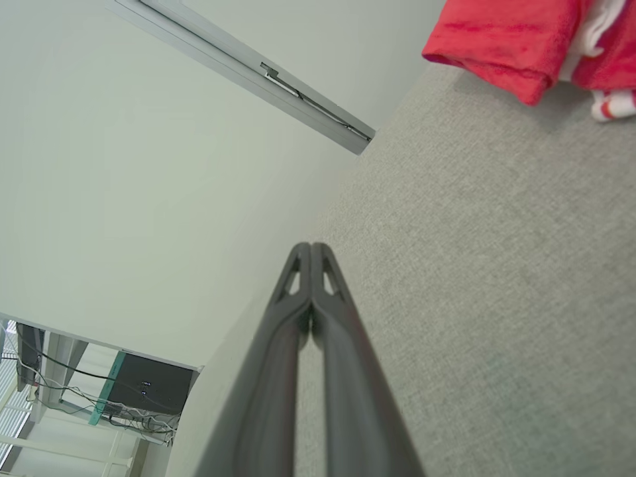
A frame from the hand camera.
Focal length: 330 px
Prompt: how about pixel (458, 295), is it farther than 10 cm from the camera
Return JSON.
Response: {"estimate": true}

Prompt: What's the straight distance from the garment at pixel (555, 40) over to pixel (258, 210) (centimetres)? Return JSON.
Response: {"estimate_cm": 67.8}

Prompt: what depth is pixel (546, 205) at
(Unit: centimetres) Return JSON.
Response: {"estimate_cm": 14.9}

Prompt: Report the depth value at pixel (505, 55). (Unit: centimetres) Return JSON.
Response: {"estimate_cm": 16.4}

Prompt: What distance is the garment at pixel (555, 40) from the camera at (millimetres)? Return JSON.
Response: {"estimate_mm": 130}

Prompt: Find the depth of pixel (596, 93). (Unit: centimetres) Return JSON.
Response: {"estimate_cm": 14.6}

